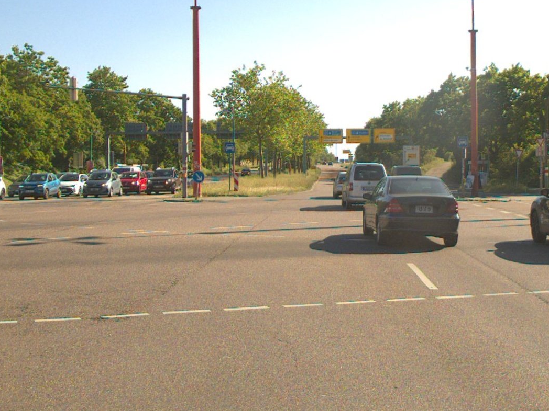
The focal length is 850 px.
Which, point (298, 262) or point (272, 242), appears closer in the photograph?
point (298, 262)

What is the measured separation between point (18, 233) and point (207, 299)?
11930 mm

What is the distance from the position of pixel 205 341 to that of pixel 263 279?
13.5ft

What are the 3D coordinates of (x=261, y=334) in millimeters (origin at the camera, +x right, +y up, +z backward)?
(-127, -1194, -8280)

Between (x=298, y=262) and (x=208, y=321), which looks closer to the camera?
(x=208, y=321)

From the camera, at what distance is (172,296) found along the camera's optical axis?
1070 centimetres

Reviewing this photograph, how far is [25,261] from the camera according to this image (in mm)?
14695

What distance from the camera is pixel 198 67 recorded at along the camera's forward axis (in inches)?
1851

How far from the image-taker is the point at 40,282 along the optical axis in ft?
39.2

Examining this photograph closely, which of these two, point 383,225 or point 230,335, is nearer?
point 230,335

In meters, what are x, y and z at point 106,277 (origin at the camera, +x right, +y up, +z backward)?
(-2.43, -0.99, -12.47)

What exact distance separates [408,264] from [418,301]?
3.82m

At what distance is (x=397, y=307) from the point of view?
9844 mm

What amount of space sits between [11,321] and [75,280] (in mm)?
2995

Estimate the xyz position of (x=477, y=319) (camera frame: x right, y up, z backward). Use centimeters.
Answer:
(219, -117, -908)

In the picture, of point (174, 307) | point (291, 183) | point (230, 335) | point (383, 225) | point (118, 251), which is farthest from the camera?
point (291, 183)

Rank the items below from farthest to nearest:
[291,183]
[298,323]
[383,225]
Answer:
1. [291,183]
2. [383,225]
3. [298,323]

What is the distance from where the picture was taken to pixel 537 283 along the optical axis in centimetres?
1183

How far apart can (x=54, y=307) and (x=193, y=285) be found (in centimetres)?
218

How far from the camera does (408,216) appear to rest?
16482 mm

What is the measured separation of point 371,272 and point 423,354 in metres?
5.75

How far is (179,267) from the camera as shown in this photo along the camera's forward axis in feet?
44.6

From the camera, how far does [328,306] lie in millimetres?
10074
